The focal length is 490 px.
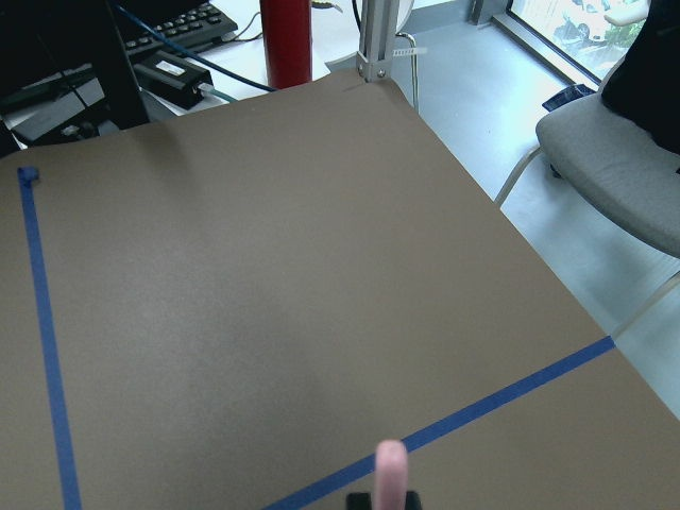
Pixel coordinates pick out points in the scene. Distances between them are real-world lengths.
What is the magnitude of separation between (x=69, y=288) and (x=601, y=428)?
1.389 ft

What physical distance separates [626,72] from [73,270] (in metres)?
1.28

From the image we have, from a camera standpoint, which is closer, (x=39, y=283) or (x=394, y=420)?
(x=394, y=420)

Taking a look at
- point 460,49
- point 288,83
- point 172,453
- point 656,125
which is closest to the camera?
point 172,453

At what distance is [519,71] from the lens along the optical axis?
82.08 inches

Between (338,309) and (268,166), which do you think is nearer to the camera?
(338,309)

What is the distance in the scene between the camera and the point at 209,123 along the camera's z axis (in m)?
0.53

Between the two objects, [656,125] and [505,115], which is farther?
[505,115]

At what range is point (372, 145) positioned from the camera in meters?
0.52

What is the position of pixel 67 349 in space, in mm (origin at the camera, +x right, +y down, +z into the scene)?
(-207, 72, 371)

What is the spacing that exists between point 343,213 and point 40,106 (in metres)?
0.47

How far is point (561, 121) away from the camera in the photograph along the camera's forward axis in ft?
3.91

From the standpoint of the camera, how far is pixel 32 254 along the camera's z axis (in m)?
0.42

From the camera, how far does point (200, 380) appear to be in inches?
14.21

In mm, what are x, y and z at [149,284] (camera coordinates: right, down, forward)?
(-159, 26, 407)

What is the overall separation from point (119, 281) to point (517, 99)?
6.292 feet

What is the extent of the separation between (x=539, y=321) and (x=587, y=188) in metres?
0.82

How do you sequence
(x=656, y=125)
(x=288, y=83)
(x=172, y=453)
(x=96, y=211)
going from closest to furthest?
(x=172, y=453) < (x=96, y=211) < (x=288, y=83) < (x=656, y=125)

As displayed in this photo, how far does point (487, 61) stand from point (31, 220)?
2075 mm

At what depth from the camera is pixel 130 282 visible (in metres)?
0.41

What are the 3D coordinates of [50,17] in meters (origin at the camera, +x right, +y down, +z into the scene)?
(-0.288, -0.234, 0.484)

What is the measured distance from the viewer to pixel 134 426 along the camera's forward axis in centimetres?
34.0

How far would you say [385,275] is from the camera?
1.379 feet
